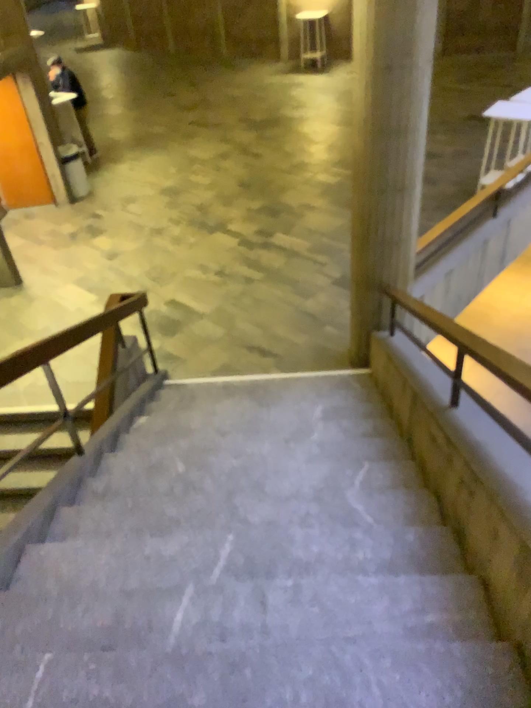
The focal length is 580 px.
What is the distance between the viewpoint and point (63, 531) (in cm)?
281

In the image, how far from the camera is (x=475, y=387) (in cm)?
252

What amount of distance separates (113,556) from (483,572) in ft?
5.02

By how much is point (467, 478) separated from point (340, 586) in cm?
64

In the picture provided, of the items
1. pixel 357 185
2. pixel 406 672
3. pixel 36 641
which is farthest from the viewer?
pixel 357 185

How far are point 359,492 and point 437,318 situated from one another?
98 centimetres

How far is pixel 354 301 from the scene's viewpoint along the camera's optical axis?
489 centimetres

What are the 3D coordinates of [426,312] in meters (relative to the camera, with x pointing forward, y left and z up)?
(3.14, -0.87, 0.18)

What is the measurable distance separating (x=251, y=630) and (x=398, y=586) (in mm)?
576

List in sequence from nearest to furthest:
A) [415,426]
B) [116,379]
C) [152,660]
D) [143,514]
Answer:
[152,660], [143,514], [415,426], [116,379]

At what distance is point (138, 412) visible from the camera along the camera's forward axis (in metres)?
4.47

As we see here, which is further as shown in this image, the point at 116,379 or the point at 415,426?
the point at 116,379

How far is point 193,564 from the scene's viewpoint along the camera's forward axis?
8.11 feet

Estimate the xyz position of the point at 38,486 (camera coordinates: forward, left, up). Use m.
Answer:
(3.01, 1.17, -0.73)

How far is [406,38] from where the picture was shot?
3.69m

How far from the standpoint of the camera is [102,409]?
12.6ft

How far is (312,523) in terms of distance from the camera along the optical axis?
8.98 ft

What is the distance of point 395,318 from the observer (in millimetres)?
4516

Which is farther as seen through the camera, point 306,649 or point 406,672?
point 306,649

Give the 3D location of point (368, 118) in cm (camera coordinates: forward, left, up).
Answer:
(407, -72, 159)

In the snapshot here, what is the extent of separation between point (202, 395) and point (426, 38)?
121 inches

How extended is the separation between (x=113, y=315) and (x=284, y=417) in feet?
4.61

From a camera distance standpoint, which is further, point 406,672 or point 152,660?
point 152,660
